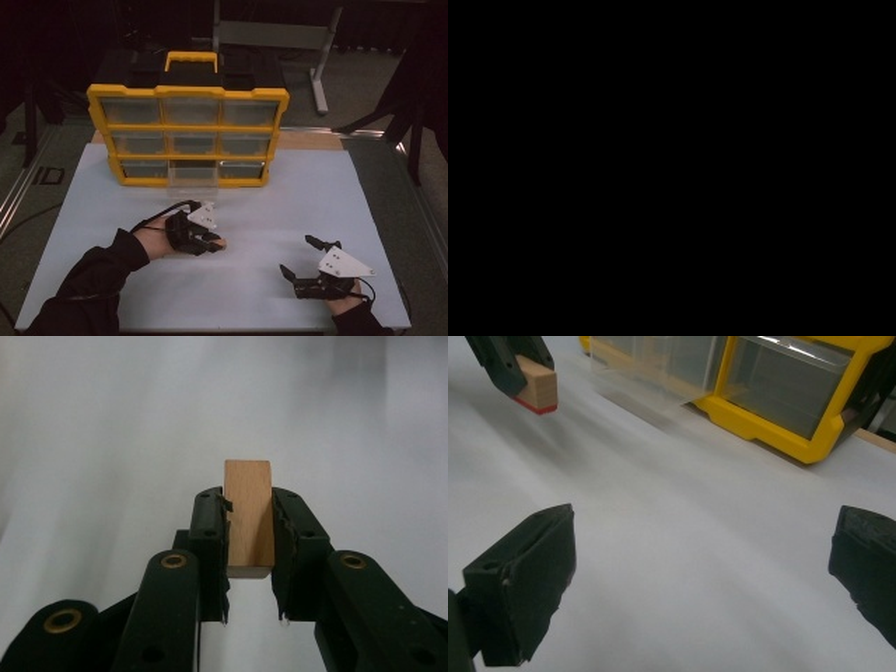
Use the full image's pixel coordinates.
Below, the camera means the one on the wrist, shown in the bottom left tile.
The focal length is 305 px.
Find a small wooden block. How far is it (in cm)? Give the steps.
Position in the image: (246, 510)
Endpoints: (228, 519), (271, 517)
Size in pixels = sqrt((271 - 228)**2 + (519 - 517)**2) = 43 px
Actual size ~ 1.2 cm
Distance from the camera = focal length * actual size / size in pixels = 305 * 1.2 / 43 = 8.5 cm
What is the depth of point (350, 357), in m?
0.23
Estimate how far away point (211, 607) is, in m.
0.08
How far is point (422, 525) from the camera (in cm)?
18.2
